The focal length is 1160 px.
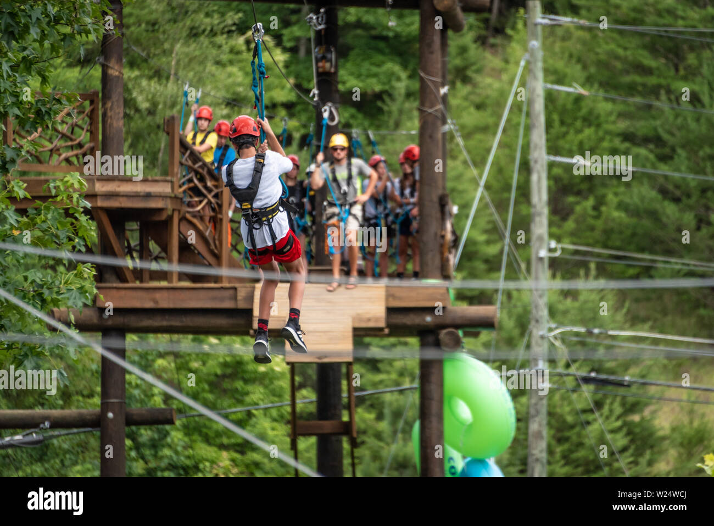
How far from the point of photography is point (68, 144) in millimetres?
12320

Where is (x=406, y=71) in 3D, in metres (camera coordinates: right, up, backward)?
(1.39, 5.35, -32.47)

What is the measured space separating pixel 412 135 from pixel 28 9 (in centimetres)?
2089

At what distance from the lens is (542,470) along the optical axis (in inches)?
774

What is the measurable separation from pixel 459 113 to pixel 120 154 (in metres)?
22.2

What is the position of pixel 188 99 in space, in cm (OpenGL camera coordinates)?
(-275, 265, -1892)

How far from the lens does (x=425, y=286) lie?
481 inches

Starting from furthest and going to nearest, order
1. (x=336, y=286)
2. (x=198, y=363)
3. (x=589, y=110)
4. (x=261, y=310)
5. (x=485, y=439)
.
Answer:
(x=589, y=110)
(x=198, y=363)
(x=485, y=439)
(x=336, y=286)
(x=261, y=310)

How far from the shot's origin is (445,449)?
14.9m

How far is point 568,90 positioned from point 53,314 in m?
11.6

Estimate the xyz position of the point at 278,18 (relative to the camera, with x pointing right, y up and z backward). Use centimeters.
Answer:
(-206, 642, -3055)

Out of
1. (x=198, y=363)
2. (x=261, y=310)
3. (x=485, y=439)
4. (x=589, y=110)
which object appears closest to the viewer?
(x=261, y=310)

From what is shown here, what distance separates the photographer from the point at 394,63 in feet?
104

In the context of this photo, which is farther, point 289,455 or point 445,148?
point 289,455

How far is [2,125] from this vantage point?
10.0m

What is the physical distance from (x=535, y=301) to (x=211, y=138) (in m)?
8.26

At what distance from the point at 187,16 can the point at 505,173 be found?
11.5 metres

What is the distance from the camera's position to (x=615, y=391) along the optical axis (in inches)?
991

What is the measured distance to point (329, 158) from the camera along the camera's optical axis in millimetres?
13883

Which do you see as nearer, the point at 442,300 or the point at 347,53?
the point at 442,300

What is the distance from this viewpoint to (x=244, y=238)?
8719mm

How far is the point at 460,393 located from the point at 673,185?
19.4 meters
